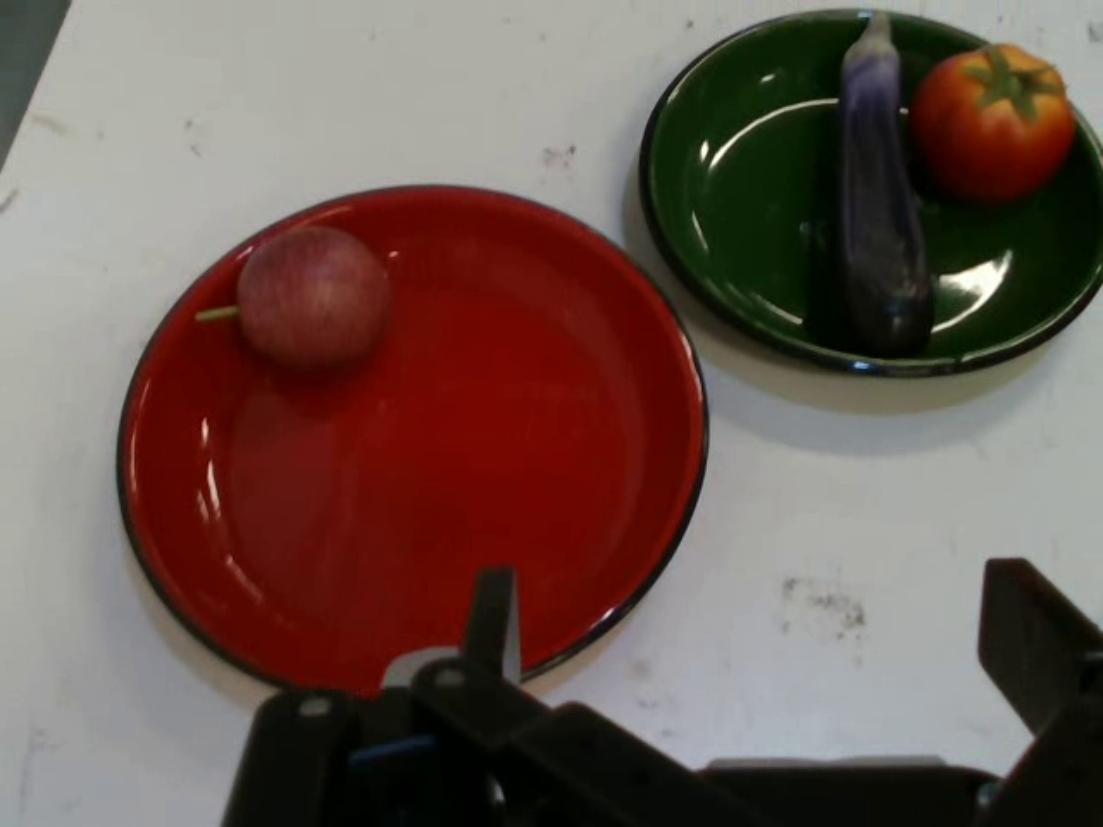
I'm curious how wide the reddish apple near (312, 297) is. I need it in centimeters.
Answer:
6.6
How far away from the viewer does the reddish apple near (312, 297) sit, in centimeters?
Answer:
45.0
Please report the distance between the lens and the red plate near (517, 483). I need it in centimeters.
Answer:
45.8
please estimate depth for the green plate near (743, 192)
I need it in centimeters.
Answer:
53.8
